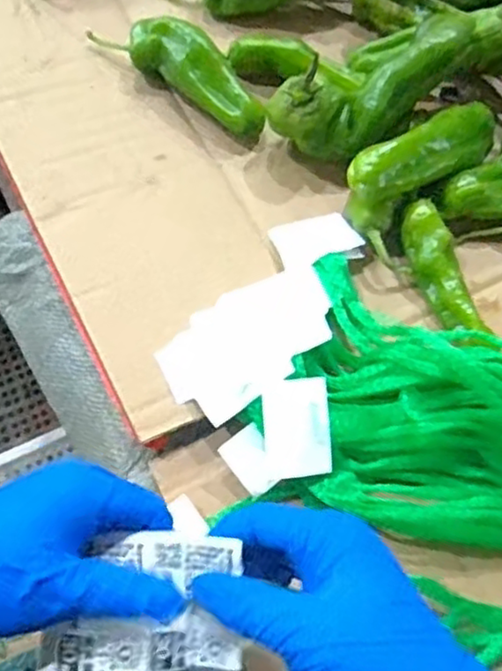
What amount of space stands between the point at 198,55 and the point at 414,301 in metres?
0.247

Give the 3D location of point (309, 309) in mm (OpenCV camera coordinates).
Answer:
(38, -17, 451)

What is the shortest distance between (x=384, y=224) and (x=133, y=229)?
18.3 centimetres

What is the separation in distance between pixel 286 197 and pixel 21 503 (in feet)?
1.058

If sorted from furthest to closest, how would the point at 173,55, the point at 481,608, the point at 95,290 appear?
1. the point at 173,55
2. the point at 95,290
3. the point at 481,608

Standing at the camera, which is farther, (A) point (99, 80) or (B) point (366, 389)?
(A) point (99, 80)

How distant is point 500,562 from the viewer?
1.407 ft

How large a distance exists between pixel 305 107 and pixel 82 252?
7.45 inches

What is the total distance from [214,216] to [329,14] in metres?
0.239

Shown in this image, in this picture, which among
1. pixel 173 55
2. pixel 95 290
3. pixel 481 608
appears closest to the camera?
pixel 481 608

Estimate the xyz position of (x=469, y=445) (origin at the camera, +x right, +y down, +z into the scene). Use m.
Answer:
(0.135, 0.068, 0.426)

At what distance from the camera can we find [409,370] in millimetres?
439

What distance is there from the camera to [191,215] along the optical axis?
51.4cm

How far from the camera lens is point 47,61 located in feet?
1.819

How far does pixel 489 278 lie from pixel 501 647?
25.8 centimetres

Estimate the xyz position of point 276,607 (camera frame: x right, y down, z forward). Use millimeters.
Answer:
(10, 112, 284)

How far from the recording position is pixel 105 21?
597 millimetres

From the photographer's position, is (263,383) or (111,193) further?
(111,193)

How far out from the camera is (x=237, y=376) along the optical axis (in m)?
0.434

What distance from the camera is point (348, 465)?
17.01 inches

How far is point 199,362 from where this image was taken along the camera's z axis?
44.8 centimetres

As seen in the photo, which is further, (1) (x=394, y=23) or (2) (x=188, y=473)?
(1) (x=394, y=23)

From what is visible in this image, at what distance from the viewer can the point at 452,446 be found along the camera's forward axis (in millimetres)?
427
